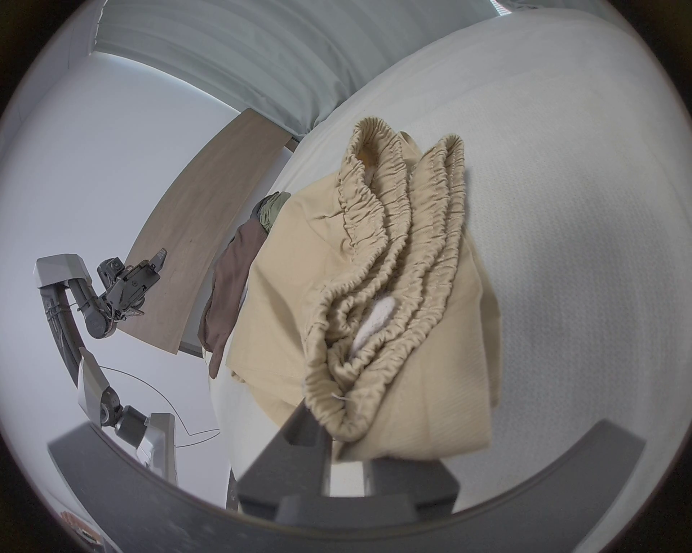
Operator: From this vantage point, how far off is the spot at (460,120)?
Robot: approx. 11.6cm
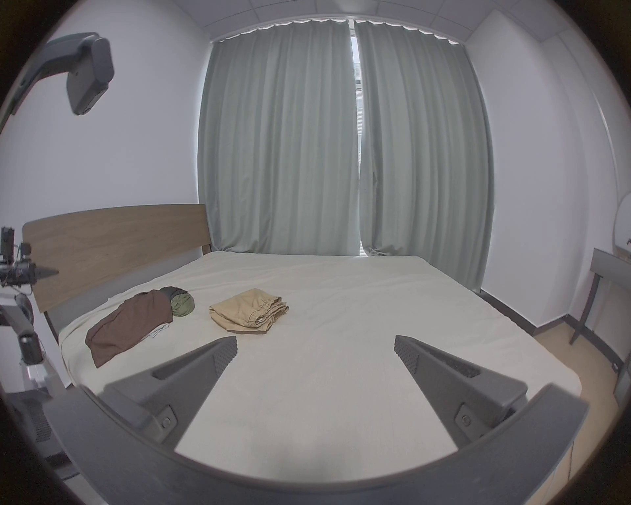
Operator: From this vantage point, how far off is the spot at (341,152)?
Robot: approx. 125.2cm
